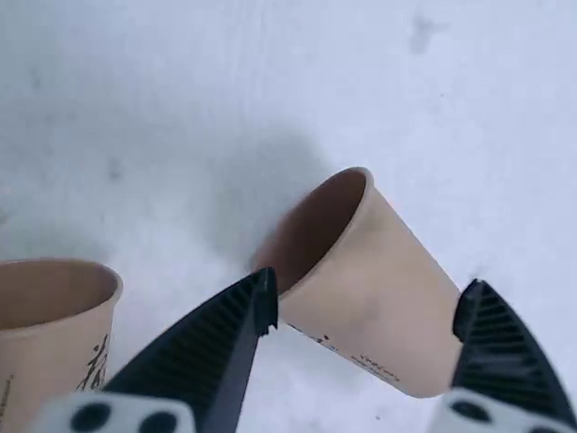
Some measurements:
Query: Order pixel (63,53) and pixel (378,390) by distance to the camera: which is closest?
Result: pixel (63,53)
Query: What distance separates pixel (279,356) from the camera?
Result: approximately 21.7 cm
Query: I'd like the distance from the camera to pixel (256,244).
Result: approximately 21.0 cm
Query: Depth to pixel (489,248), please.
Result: approximately 22.2 cm
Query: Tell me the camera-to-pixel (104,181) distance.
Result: approximately 20.0 cm
